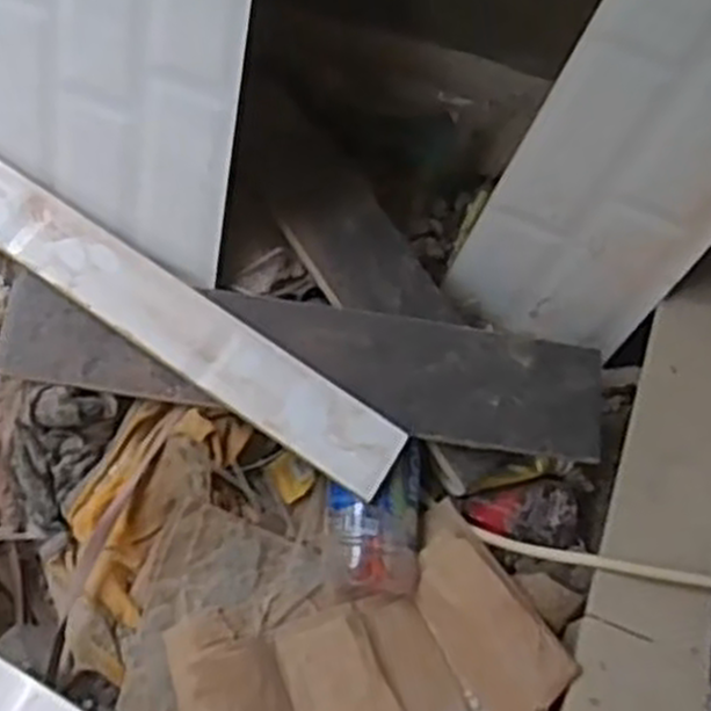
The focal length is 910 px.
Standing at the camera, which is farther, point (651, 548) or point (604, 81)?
point (651, 548)

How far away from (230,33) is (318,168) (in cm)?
16.5

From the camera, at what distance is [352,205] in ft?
2.113

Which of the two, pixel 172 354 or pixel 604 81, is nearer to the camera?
pixel 604 81

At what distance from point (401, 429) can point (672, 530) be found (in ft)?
0.564

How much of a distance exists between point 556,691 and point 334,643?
0.129 meters

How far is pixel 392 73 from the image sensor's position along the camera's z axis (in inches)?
24.53

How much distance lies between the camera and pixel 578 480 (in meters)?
0.683

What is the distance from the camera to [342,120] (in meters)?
0.663

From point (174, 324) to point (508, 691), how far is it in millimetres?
296

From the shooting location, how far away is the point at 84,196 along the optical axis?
0.598m

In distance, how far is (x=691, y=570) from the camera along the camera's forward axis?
0.574m

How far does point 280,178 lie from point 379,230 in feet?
0.267

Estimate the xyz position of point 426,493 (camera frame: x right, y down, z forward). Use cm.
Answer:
(4.8, 9.1, 65.7)

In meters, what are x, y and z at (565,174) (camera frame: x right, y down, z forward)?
(0.134, -0.117, 0.574)

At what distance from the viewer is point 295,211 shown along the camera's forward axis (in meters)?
0.624

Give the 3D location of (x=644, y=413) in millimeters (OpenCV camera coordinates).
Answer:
(186, 34, 610)

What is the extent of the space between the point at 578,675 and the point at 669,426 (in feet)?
0.529

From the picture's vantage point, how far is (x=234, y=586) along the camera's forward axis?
1.996 ft

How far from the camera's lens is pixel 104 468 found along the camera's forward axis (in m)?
0.592
